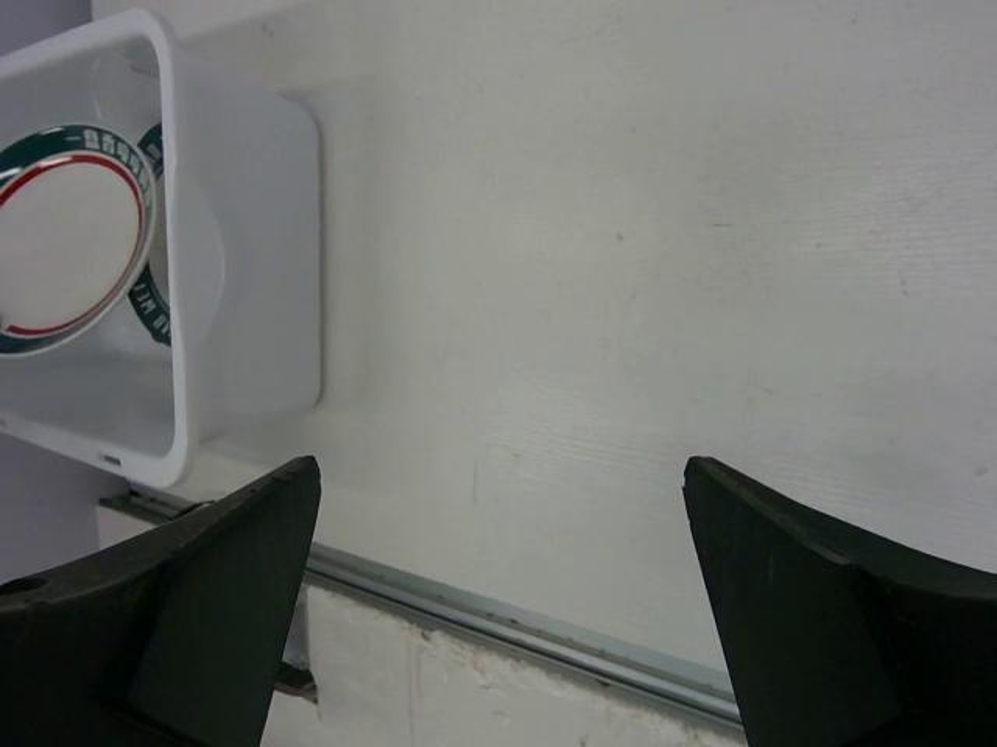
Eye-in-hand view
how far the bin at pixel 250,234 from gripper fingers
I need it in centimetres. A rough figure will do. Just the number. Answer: 36
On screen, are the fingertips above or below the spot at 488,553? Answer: above
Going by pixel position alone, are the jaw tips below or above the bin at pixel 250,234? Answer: below
